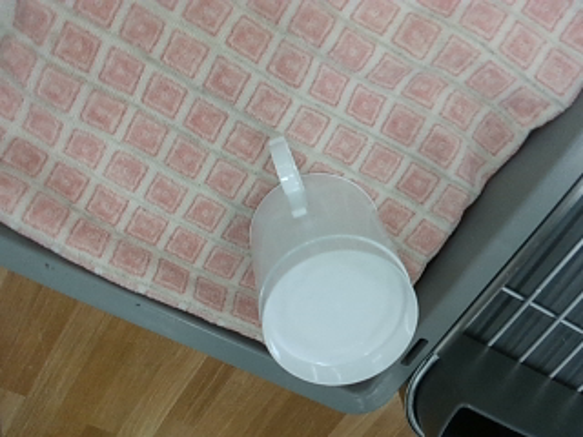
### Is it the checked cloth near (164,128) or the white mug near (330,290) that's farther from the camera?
checked cloth

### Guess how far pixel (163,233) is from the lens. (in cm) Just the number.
29.6

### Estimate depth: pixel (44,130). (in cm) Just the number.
27.5

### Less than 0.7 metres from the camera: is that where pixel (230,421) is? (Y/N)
Y

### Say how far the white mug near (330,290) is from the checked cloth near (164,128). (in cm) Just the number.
11.8

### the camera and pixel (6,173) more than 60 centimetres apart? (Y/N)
N

